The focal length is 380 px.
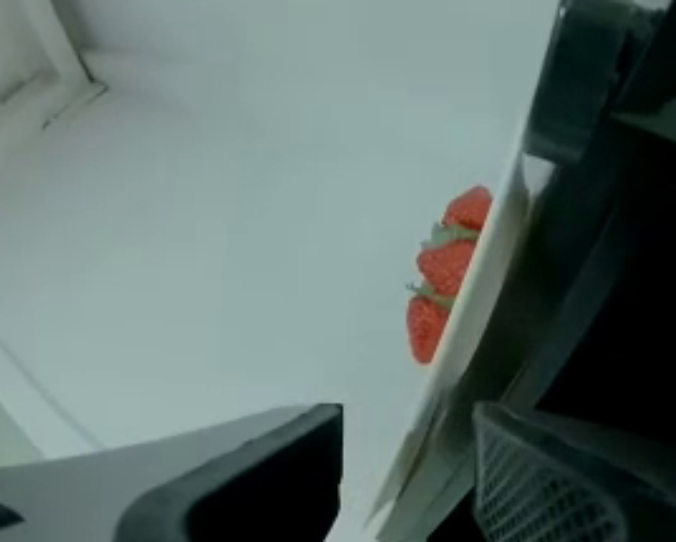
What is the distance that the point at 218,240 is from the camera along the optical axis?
99.8cm

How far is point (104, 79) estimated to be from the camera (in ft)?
4.76

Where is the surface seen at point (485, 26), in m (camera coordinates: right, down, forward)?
(0.274, -0.474, 0.606)

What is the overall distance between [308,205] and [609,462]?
977 mm

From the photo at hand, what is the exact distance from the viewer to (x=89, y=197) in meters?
1.17

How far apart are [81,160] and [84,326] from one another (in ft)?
2.33

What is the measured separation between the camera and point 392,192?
3.221ft

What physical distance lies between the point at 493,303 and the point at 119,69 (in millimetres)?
1745

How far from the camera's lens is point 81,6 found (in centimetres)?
115.5

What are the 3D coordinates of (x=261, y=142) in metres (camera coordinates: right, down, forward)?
(-0.251, -0.399, 1.166)

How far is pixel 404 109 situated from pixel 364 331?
531 millimetres

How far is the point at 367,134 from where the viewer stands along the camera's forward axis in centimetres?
97.1

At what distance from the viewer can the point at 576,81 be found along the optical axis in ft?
0.20

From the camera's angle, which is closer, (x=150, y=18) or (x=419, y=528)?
(x=419, y=528)

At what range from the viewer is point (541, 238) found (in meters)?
0.11

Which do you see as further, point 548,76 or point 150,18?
point 150,18

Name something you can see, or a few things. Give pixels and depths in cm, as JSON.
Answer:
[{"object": "strawberry plate", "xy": [450, 276], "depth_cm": 16.9}]

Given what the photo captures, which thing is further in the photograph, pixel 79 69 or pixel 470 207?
pixel 79 69
